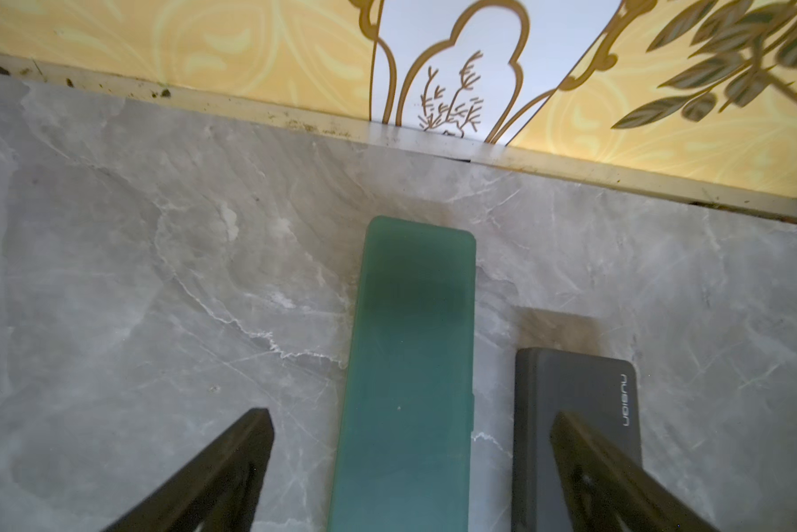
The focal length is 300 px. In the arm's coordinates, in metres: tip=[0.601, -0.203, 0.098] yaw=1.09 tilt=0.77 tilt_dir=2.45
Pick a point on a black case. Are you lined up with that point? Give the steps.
Black case: at (588, 385)
Where the gripper would land if lowered vertically: (383, 396)
Gap right in the image ≈ 0.123 m
Gap up in the image ≈ 0.003 m
Image right, in the arm's axes = (cos(yaw), sin(yaw)) = (cos(1.09), sin(1.09)) = (0.462, 0.887)
Image up, in the arm's axes = (-sin(yaw), cos(yaw)) = (-0.887, 0.462)
Move = gap right * image right + gap up * image up = 0.123 * (0.462, 0.887) + 0.003 * (-0.887, 0.462) = (0.054, 0.110) m
Target = tip + move = (0.601, -0.203) + (0.054, 0.110) = (0.655, -0.093) m
Length of the move = sqrt(0.054^2 + 0.110^2) = 0.123 m
Lined up (within 0.02 m)? 0.123 >= 0.02, so no
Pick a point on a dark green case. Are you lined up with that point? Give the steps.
Dark green case: at (405, 427)
Where the gripper would land if lowered vertically: (383, 396)
Gap right in the image ≈ 0.012 m
Gap up in the image ≈ -0.014 m
Image right, in the arm's axes = (cos(yaw), sin(yaw)) = (cos(1.09), sin(1.09)) = (0.462, 0.887)
Image up, in the arm's axes = (-sin(yaw), cos(yaw)) = (-0.887, 0.462)
Move = gap right * image right + gap up * image up = 0.012 * (0.462, 0.887) + (-0.014) * (-0.887, 0.462) = (0.018, 0.004) m
Target = tip + move = (0.601, -0.203) + (0.018, 0.004) = (0.619, -0.199) m
Length of the move = sqrt(0.018^2 + 0.004^2) = 0.018 m
Lined up (within 0.02 m)? 0.018 < 0.02, so yes
